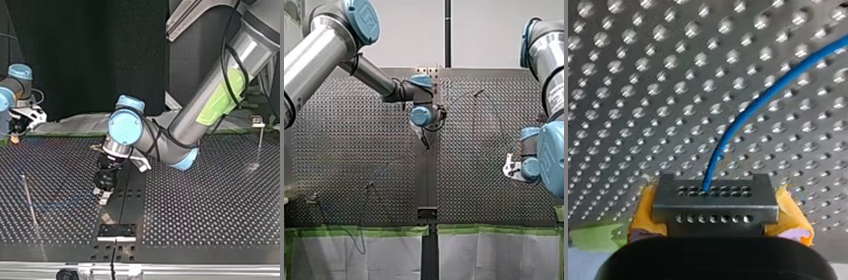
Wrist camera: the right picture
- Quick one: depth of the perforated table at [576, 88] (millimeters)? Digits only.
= 254
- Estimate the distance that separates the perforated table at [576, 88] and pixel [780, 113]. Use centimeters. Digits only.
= 14.6
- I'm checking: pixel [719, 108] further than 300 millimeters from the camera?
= No.
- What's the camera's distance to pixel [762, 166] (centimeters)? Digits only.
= 27.8
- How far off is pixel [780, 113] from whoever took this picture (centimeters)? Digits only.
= 23.6
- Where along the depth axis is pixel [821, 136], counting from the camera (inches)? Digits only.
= 9.6
